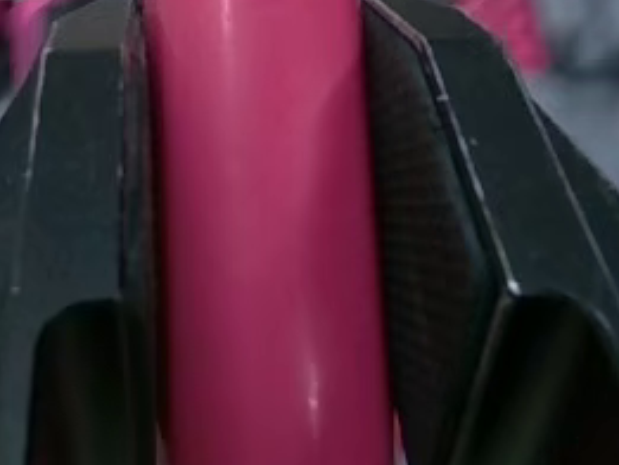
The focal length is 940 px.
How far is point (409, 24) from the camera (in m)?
0.080
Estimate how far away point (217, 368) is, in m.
0.072
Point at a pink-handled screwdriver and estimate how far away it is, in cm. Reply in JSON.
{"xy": [276, 395], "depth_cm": 7.0}
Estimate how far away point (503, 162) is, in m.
0.064
